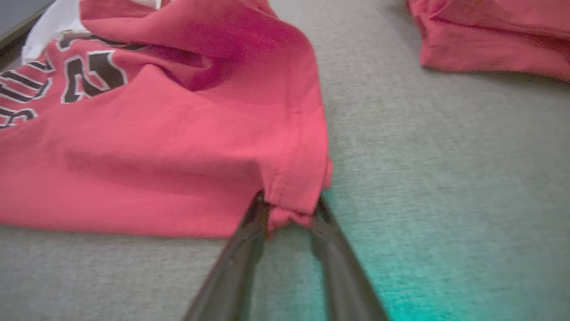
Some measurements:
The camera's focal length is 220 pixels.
The depth of point (94,249) is 9.9cm.
The camera sees point (420,14) at a depth of 14.4cm.
The depth of point (298,17) minus the depth of point (436,265) comes out to 11.1cm.
Along the camera's viewing axis, point (120,261) is 9.4cm out.
The depth at point (122,106) is 12.5cm.
The range from the camera to point (506,247) is 7.7cm.
